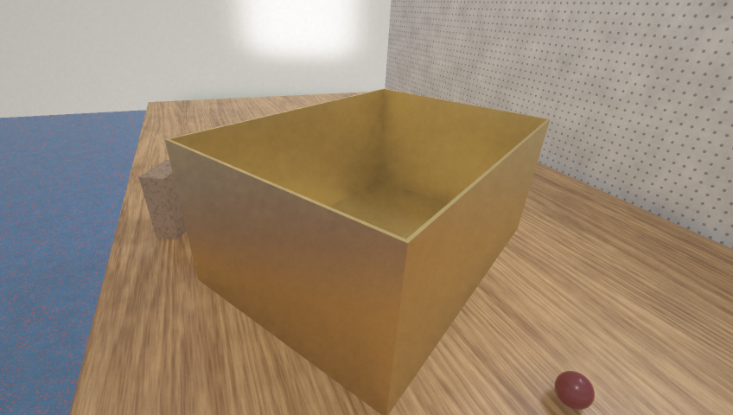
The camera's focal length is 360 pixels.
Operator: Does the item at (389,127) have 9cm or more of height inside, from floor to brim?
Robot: yes
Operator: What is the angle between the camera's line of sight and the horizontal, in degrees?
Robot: roughly 29 deg
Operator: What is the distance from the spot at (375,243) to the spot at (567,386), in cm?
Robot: roughly 21cm
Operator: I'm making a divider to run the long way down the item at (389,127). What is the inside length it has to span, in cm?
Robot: roughly 36cm
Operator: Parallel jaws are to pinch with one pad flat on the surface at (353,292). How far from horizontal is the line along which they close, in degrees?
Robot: roughly 0 deg
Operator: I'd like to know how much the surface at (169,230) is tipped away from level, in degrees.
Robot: roughly 90 deg
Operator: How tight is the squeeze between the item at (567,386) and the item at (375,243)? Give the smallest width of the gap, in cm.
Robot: roughly 10cm
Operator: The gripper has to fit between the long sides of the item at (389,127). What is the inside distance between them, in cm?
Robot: roughly 25cm
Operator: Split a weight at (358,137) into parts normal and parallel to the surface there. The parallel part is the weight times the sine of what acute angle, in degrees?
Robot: roughly 90 deg
